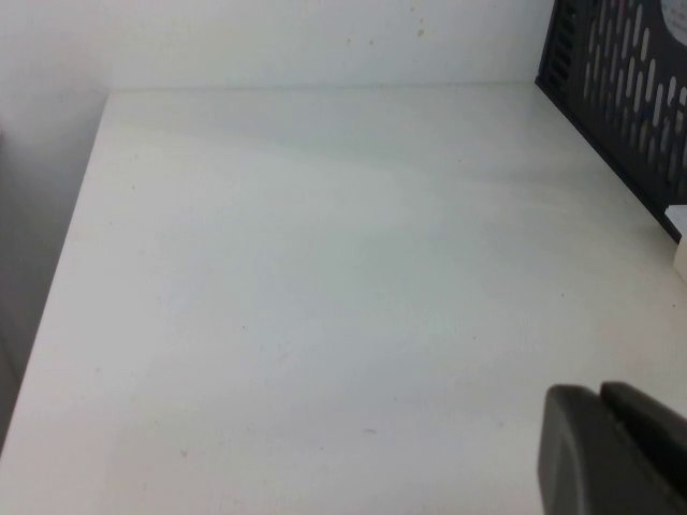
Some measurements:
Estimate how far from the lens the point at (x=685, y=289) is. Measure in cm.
About 45.4 cm from the camera.
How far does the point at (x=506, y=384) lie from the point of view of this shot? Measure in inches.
14.7 in, roughly.
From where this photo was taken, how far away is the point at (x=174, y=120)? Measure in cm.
I'd say 64.8 cm.
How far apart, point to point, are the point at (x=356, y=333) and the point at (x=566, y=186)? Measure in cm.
Close to 26.6 cm.
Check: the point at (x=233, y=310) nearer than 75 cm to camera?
yes
